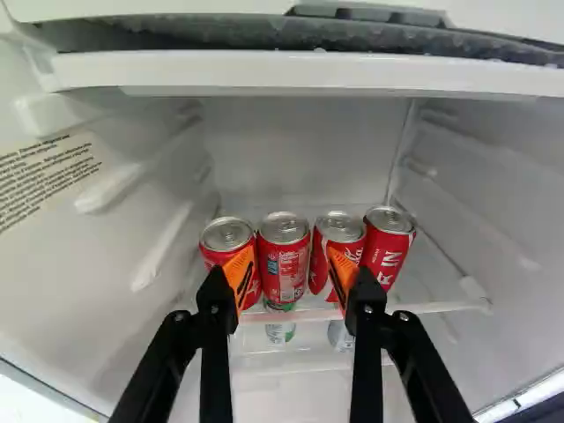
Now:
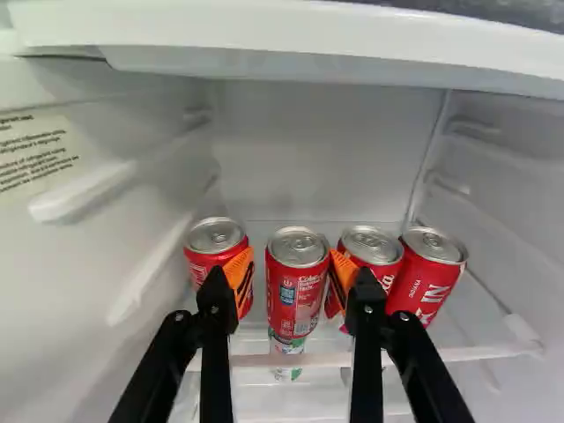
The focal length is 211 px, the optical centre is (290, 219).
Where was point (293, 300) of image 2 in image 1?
[276, 270]
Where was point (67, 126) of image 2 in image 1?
[92, 139]
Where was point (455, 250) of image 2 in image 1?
[408, 224]
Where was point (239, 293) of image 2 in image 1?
on the gripper
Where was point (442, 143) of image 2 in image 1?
[414, 129]
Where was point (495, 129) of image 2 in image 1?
[455, 117]
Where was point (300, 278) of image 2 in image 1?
[282, 249]
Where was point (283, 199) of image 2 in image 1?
[272, 186]
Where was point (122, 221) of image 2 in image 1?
[138, 210]
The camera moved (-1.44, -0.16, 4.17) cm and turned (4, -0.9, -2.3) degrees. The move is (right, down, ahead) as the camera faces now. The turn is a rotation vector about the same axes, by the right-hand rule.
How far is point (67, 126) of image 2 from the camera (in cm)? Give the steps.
Match in image 1: (92, 139)
Lens distortion: too large to triangulate
Depth by eye ≈ 10.8 cm
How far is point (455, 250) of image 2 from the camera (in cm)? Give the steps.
Match in image 1: (408, 224)
Lens distortion: small
Without the rotation = (408, 224) rotated by (-4, 0.9, 2.3) degrees = (412, 244)
Disparity in x = 412 - 455 = -43 px
Pixels from centre = 412 - 290 = 122 px
Depth = (focal length * move right - pixels from centre * move ahead) / disparity = (211 * (-1.44) - 122 * 4.17) / (-43) = (-303.84 - 508.74) / (-43) = -812.58 / (-43) = 18.9 cm
